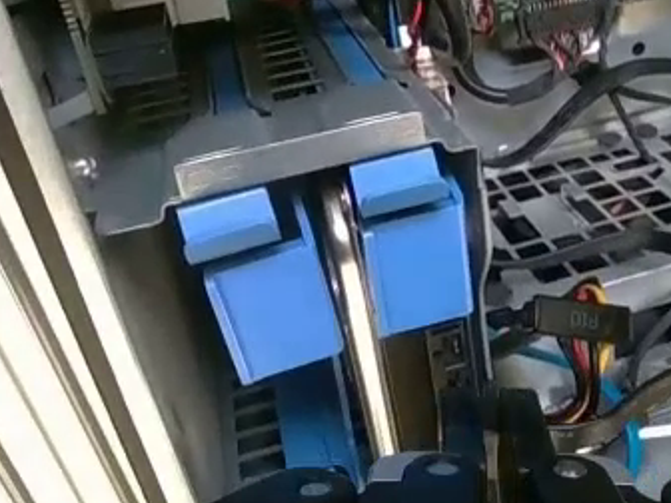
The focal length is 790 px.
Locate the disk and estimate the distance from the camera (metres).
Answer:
[360, 342], 0.171 metres

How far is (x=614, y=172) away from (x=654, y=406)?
0.107 meters

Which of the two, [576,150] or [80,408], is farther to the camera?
[80,408]

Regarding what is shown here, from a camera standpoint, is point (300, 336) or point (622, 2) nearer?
point (300, 336)

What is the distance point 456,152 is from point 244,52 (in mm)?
89

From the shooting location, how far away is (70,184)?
12.3 cm

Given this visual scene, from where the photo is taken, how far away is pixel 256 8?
0.240 metres

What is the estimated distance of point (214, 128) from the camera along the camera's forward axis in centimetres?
15.7

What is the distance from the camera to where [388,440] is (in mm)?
188

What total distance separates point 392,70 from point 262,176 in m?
0.058

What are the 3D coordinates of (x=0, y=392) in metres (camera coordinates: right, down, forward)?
(-0.139, 0.058, 0.354)

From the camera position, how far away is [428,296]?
0.160 m

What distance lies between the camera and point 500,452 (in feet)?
0.446

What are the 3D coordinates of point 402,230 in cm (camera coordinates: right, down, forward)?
(1.3, -0.4, 15.1)

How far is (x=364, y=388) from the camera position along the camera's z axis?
0.181m

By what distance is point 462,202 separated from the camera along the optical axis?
0.500ft

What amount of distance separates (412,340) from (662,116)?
207 millimetres
